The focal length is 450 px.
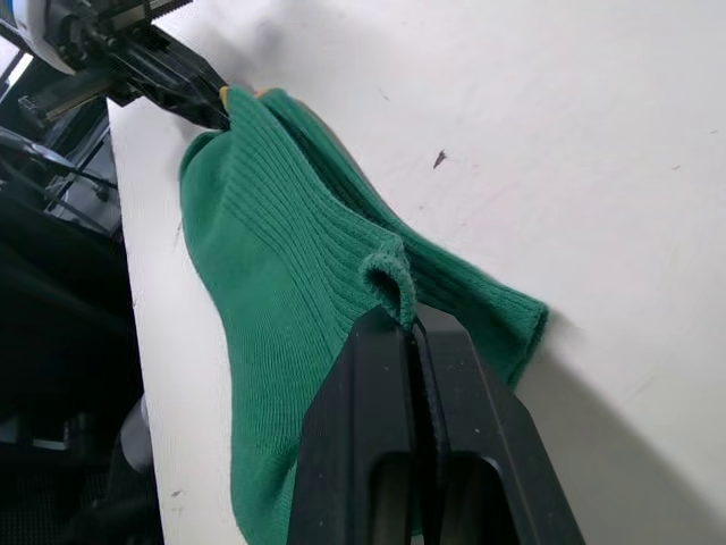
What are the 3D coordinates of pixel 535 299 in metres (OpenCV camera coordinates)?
(0.044, 0.007, 0.111)

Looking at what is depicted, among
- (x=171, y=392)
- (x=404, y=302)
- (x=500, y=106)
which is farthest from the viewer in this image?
(x=171, y=392)

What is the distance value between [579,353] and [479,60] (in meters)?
0.111

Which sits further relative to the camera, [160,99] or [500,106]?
[160,99]

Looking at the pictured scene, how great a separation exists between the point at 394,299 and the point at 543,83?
9.9 centimetres

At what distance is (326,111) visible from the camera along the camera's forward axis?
201 millimetres

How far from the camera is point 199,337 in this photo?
0.652 feet

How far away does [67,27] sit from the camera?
211mm

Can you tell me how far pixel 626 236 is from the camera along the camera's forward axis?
112 millimetres

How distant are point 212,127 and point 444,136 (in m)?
0.128

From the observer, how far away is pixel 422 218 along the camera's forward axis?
14.8 centimetres

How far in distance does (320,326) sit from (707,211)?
0.104 m

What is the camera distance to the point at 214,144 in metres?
0.213

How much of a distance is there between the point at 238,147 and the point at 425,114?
3.03 inches

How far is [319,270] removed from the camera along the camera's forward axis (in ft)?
0.465

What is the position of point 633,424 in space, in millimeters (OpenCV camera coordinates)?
(60, 33, 97)

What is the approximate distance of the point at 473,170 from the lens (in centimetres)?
14.4

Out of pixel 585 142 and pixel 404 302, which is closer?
pixel 404 302

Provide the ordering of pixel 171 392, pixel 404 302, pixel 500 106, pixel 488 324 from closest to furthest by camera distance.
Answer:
pixel 404 302
pixel 488 324
pixel 500 106
pixel 171 392

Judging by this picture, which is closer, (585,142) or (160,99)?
(585,142)

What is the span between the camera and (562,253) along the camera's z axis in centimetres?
11.9

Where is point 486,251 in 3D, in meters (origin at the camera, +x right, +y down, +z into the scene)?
(0.036, -0.006, 0.131)

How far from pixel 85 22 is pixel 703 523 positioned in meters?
0.287
